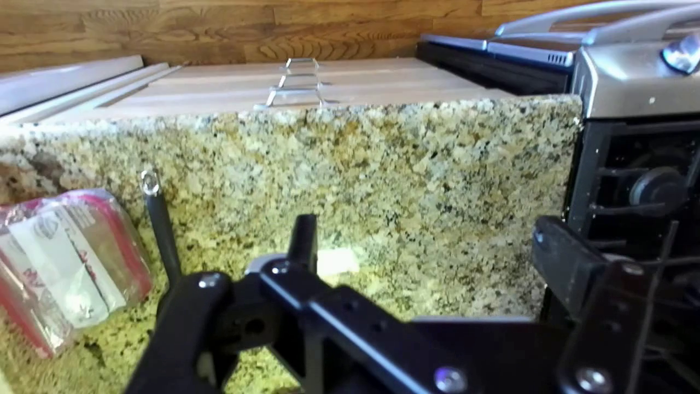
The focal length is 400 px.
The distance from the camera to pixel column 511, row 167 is 56.2 cm.
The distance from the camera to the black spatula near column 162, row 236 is 53.1 cm.
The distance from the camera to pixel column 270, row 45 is 133.9 cm.
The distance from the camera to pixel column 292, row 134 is 50.8 cm.
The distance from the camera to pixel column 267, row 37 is 132.8 cm.
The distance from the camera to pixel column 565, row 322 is 67.3 cm.
